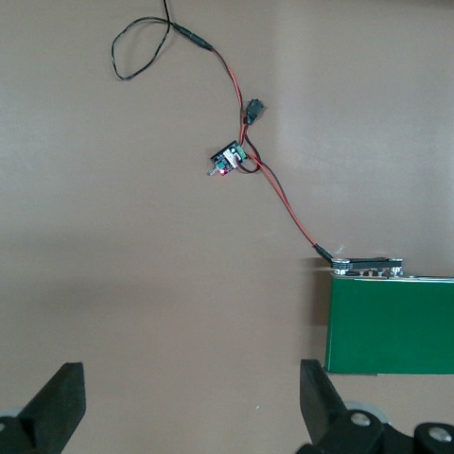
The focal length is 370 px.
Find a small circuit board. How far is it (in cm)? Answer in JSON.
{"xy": [232, 155], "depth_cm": 57.6}
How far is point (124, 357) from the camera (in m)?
0.622
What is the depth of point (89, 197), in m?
0.589
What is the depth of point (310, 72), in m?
0.576
